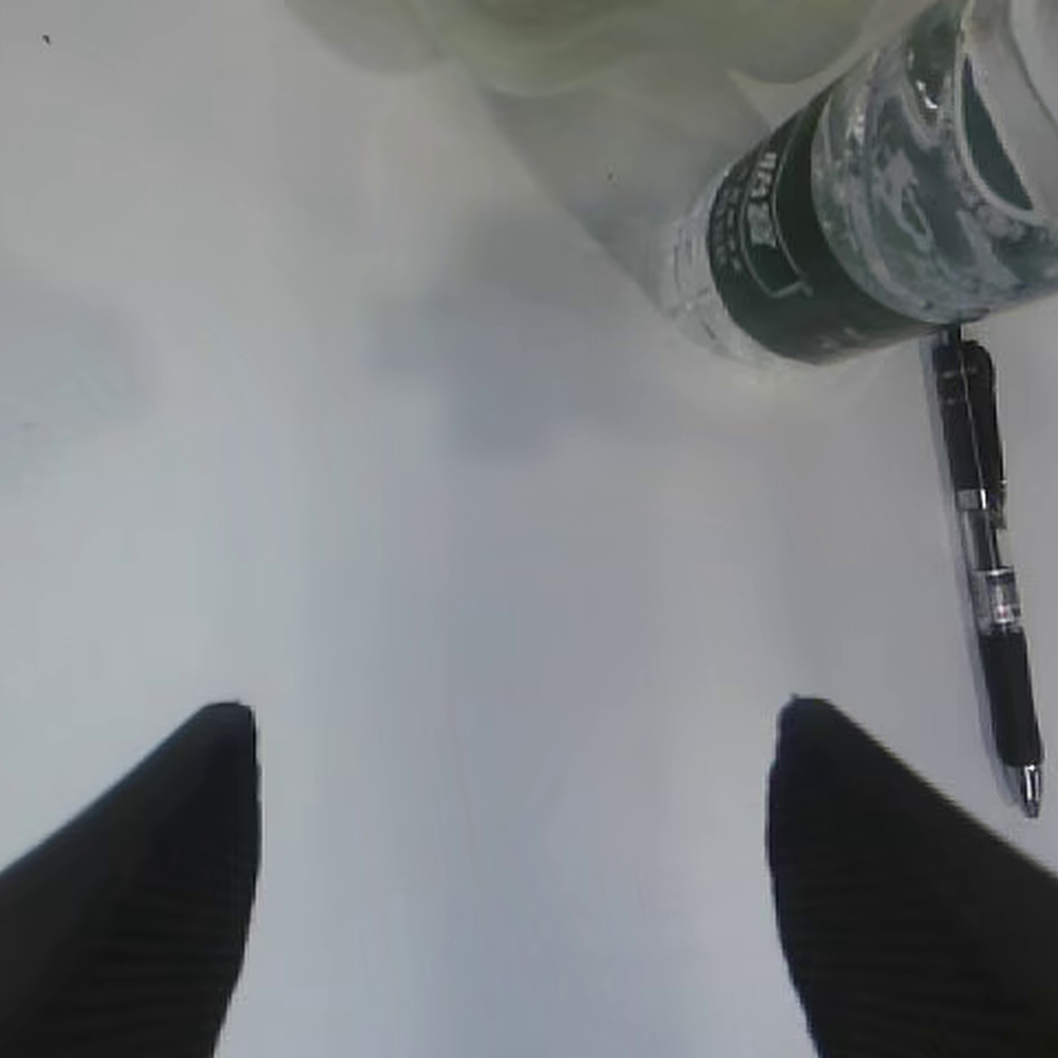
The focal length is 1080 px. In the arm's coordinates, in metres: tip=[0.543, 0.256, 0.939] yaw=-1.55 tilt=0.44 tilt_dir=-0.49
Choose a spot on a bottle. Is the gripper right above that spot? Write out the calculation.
Bottle: pixel (915, 199)
Going straight down, the gripper lands at: (365, 626)
Offset right in the image ~ 0.082 m
Offset up in the image ~ 0.083 m
Image right, in the arm's axes = (cos(yaw), sin(yaw)) = (cos(-1.55), sin(-1.55)) = (0.021, -1.000)
Image up, in the arm's axes = (-sin(yaw), cos(yaw)) = (1.000, 0.021)
Move = offset right * image right + offset up * image up = 0.082 * (0.021, -1.000) + 0.083 * (1.000, 0.021) = (0.085, -0.080) m
Goal = tip + move = (0.543, 0.256) + (0.085, -0.080) = (0.628, 0.176) m
Distance to move = sqrt(0.085**2 + (-0.080)**2) = 0.117 m
Lined up (within 0.02 m)? 0.117 >= 0.02, so no
